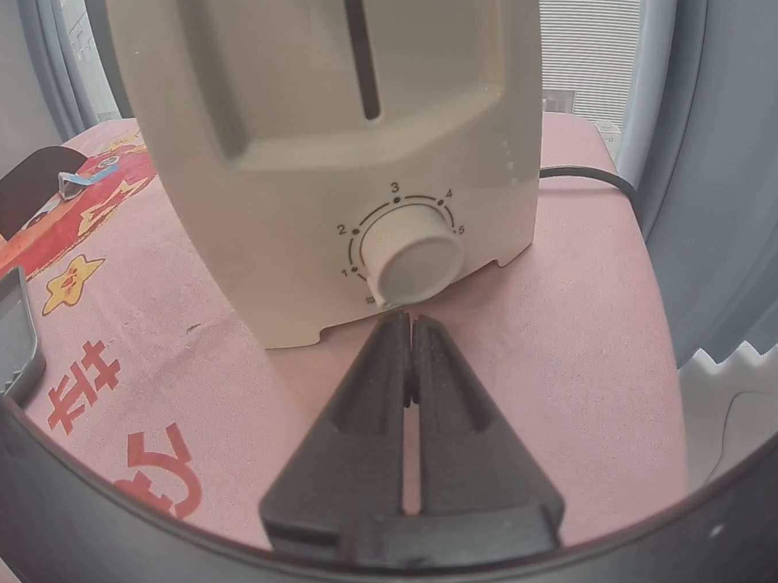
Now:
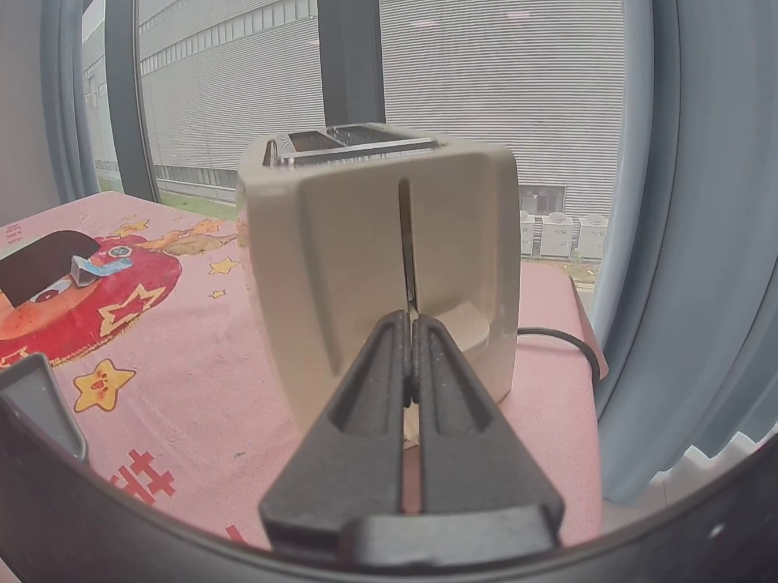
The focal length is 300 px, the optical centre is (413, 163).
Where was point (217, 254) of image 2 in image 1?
hidden
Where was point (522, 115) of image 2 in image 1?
hidden
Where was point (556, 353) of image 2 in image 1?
[590, 194]
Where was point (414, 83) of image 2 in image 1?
out of view
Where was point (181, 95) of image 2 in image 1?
hidden
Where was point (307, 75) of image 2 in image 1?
out of view
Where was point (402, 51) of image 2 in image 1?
out of view
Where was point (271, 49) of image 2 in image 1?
out of view
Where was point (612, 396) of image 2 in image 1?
hidden
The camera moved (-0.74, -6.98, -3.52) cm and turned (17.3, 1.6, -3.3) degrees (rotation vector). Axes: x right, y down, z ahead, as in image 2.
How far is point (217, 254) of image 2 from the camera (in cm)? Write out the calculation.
Match in image 1: hidden, so can't triangulate
Depth ≈ 36.5 cm
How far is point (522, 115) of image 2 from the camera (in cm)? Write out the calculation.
Match in image 1: hidden, so can't triangulate
Depth ≈ 57.7 cm
